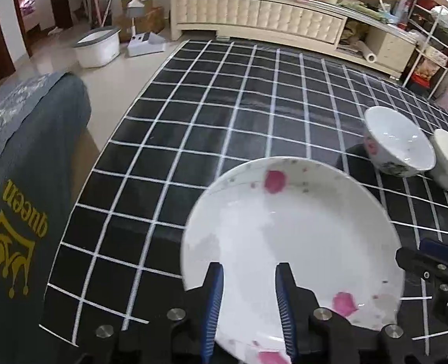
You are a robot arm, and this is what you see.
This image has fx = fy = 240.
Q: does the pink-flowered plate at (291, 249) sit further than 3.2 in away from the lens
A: yes
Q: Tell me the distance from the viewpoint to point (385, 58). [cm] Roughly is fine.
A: Roughly 127 cm from the viewpoint.
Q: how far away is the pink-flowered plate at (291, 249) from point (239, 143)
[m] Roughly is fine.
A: Straight line: 0.14 m.
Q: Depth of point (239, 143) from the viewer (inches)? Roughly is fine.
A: I'd say 11 in.
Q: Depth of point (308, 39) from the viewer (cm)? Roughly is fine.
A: Around 132 cm.
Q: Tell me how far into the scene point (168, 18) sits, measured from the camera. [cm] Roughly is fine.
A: The depth is 159 cm.
